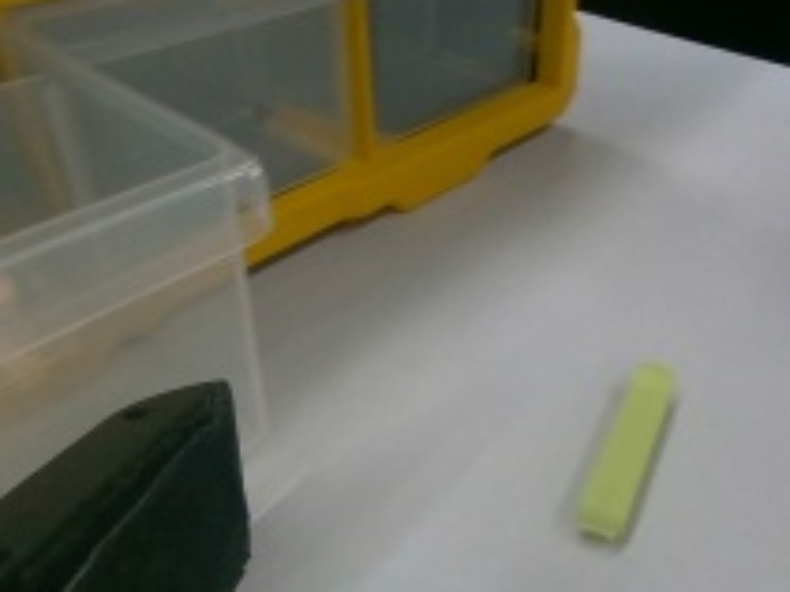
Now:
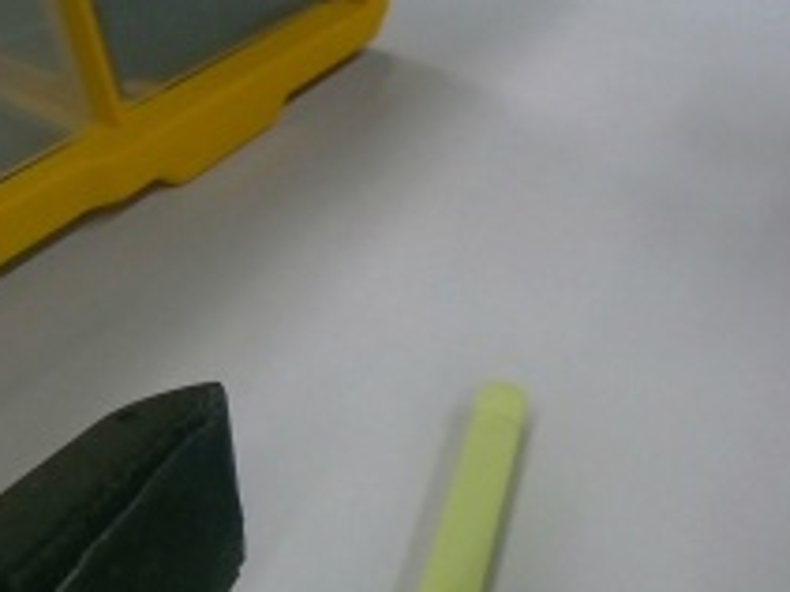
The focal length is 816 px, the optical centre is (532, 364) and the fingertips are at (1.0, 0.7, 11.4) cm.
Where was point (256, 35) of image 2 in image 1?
[471, 106]
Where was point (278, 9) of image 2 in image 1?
[488, 88]
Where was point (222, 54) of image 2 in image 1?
[445, 118]
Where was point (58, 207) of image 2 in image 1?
[317, 217]
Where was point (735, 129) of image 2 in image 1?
out of view
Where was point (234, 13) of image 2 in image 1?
[450, 90]
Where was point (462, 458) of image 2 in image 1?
[620, 414]
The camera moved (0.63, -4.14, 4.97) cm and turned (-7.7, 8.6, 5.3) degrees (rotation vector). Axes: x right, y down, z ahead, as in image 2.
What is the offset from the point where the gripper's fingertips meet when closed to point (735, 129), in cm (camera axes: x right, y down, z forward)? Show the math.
Match in image 1: out of view, so can't triangulate
Estimated depth ≈ 33.5 cm
Right of the camera = (x - centre x) · depth / focal length = (735 - 532) · 33.5 / 816 = 8.3 cm
Down from the camera = (y - centre y) · depth / focal length = (129 - 364) · 33.5 / 816 = -9.6 cm
From the fingertips = (right, down, depth) - fingertips = (8.3, -9.6, 33.5) - (1.0, 0.7, 11.4) = (7.3, -10.3, 22.1) cm
If I closed now, would that point be between the fingertips? no
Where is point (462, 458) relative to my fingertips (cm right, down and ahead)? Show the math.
Match in image 1: (620, 414)
Lens distortion: small
With the camera's turn undone = (620, 414) rotated by (7.7, -8.6, -5.3) degrees = (496, 301)
Disparity in y = 301 - 458 = -157 px
Pixels from centre = 301 - 364 = -63 px
Depth = (focal length · move down - pixels from centre · move ahead) / disparity = (816 · (-4.14) - (-63) · 4.97) / (-157) = (-3378.24 - (-313.11)) / (-157) = -3065.13 / (-157) = 19.5 cm
Right of the camera = (x - centre x) · depth / focal length = (462 - 532) · 19.5 / 816 = -1.7 cm
Down from the camera = (y - centre y) · depth / focal length = (458 - 364) · 19.5 / 816 = 2.2 cm
From the fingertips = (right, down, depth) - fingertips = (-1.7, 2.2, 19.5) - (1.0, 0.7, 11.4) = (-2.7, 1.5, 8.1) cm
If I closed now, would that point be between the fingertips? no
